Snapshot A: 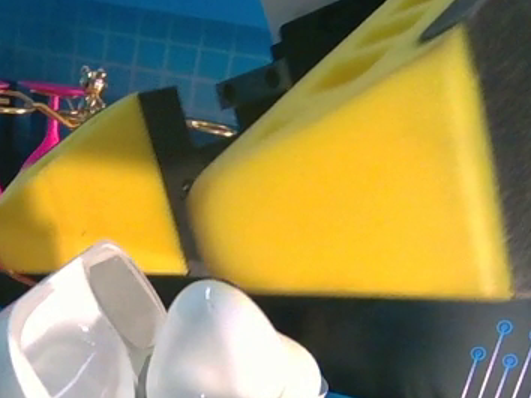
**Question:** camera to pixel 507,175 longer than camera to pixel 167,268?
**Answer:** no

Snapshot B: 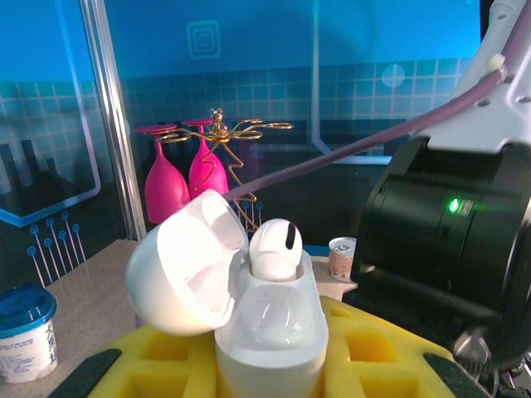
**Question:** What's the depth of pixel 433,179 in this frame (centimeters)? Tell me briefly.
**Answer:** About 16.1 centimetres.

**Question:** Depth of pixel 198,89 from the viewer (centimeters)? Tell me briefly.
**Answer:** 74.2 centimetres, roughly.

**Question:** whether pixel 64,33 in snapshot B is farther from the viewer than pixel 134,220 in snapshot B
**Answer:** no

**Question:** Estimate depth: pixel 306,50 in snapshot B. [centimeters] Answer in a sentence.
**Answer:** I'd estimate 65.8 centimetres.

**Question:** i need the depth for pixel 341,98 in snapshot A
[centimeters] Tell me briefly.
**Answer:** Roughly 7.4 centimetres.

